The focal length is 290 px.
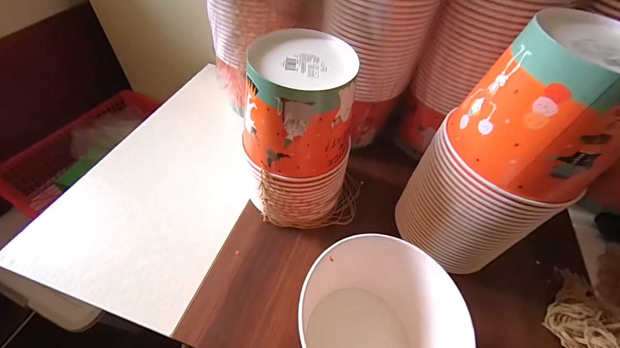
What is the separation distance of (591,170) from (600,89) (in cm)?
8.9

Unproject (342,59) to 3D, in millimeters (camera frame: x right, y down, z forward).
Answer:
(41, -141, 357)

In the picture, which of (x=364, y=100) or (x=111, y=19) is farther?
(x=111, y=19)

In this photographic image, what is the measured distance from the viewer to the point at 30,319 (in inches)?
36.79

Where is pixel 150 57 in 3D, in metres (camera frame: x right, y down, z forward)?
(-0.599, -0.437, 1.081)

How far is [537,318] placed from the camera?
0.41 meters

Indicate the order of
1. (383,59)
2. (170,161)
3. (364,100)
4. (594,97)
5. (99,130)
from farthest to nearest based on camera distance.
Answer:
(99,130), (170,161), (364,100), (383,59), (594,97)

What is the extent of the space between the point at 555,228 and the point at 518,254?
0.10 m

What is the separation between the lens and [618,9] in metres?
0.34

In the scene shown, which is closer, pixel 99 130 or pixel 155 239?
pixel 155 239

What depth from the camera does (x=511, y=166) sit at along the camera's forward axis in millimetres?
287

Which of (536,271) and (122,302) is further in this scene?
(536,271)

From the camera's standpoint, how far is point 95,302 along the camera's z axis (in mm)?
381

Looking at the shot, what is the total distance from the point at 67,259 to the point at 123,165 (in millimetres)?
181

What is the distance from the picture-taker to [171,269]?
41.4cm

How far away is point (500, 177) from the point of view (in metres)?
0.30

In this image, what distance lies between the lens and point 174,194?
0.50 metres

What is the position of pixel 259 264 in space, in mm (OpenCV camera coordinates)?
(-76, 136, 431)

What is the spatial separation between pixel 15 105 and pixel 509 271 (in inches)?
49.73

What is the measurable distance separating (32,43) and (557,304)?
1.37 metres

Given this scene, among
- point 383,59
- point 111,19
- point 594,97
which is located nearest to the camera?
point 594,97

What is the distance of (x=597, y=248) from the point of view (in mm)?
493

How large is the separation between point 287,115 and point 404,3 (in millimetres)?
217
